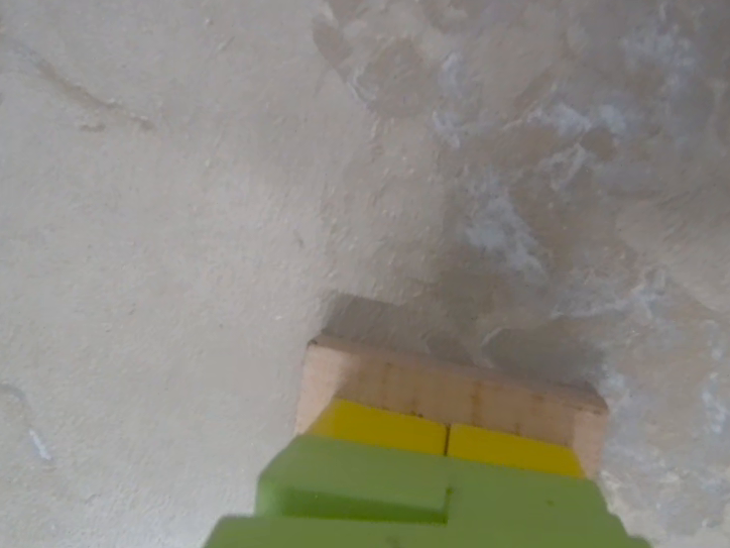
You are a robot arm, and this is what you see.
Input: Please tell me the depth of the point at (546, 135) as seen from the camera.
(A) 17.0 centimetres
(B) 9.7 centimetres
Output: (A) 17.0 centimetres
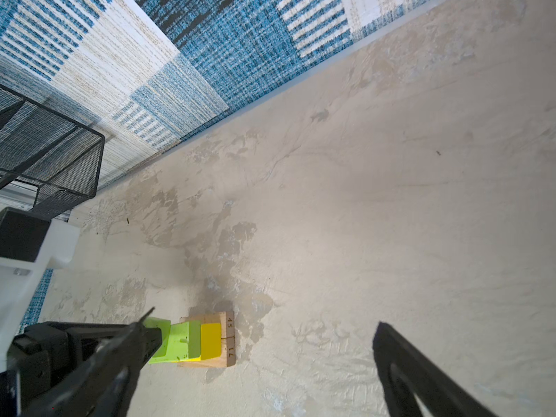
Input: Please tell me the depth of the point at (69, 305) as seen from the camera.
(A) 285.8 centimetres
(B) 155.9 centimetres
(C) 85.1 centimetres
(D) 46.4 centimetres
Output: (D) 46.4 centimetres
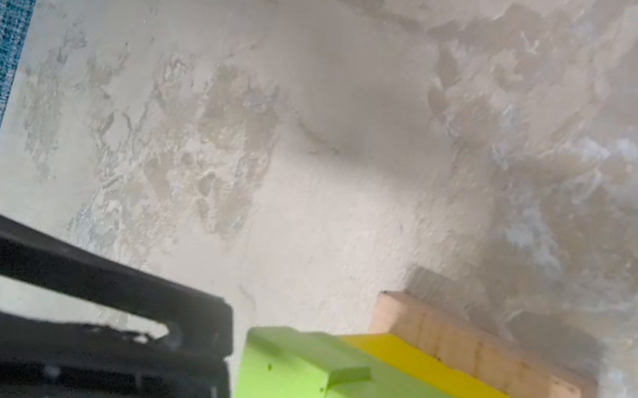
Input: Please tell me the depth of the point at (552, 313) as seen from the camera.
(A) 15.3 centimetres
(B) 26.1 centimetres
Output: (A) 15.3 centimetres
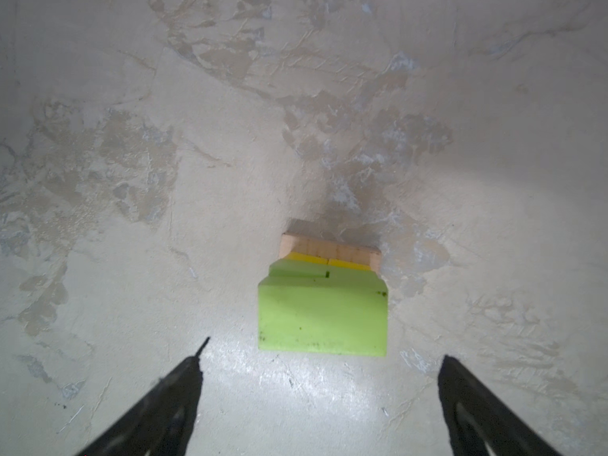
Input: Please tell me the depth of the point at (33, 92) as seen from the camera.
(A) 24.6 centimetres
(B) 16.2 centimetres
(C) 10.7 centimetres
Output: (A) 24.6 centimetres
